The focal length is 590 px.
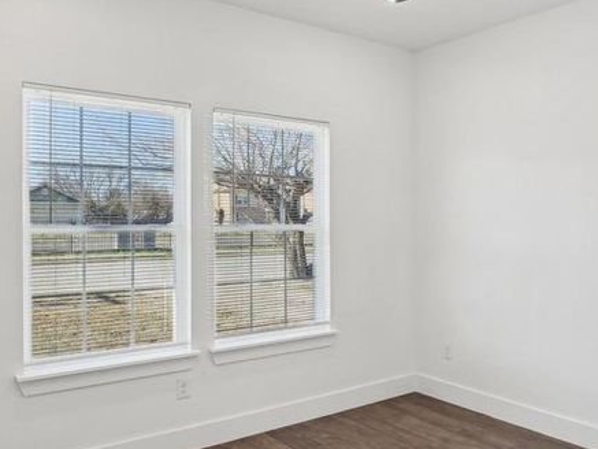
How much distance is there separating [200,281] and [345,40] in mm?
2074

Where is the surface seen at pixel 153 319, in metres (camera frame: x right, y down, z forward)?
(-0.85, 0.57, 3.71)

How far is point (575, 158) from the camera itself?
11.8 ft

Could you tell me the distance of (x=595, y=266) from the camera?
3.46 m

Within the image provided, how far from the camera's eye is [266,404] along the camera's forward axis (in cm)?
404

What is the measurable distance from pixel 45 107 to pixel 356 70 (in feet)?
7.11

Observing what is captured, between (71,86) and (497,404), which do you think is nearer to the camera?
(71,86)

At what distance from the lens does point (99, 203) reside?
11.6 ft

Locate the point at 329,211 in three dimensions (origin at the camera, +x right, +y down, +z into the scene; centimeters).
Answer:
(24, -10, 436)

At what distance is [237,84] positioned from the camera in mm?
3950

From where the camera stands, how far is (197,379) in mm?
3775

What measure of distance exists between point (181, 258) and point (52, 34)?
141 cm

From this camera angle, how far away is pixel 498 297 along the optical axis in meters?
4.09

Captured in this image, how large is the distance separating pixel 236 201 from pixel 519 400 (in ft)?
7.73

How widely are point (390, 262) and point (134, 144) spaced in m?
2.12

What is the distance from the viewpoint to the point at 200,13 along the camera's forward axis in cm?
381

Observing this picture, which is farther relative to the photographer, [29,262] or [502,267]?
[502,267]

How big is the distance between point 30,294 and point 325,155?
210 centimetres

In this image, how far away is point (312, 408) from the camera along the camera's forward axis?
13.8 ft

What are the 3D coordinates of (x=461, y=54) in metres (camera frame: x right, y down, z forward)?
(1.24, -1.29, 4.38)

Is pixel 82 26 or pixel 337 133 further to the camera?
pixel 337 133
